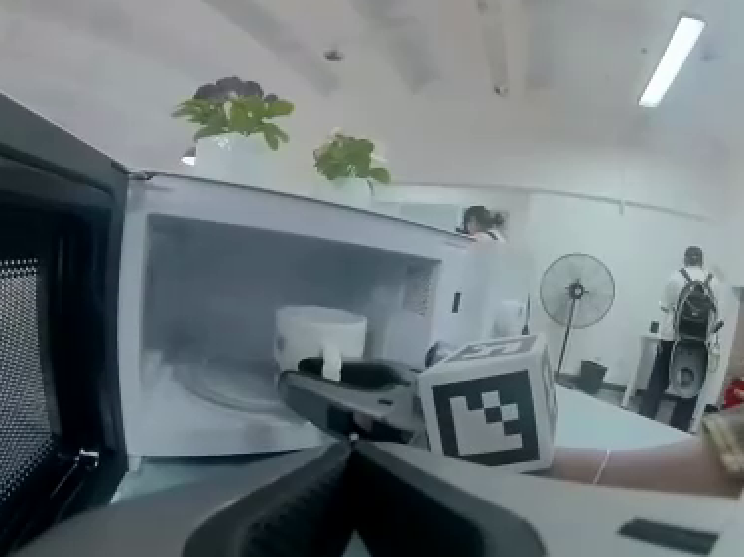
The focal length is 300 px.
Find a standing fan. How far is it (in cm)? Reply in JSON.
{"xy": [578, 292], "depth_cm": 278.9}
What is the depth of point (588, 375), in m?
2.70
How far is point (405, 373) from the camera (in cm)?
23.8
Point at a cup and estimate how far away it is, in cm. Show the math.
Location: (320, 337)
Endpoints: (274, 335), (364, 348)
Size in the image = √((364 − 274)² + (348 − 335)²) = 91 px
Actual size ≈ 9.2 cm
Depth = focal length × actual size / size in the image = 300 × 9.2 / 91 = 30.3 cm
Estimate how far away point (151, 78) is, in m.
3.42
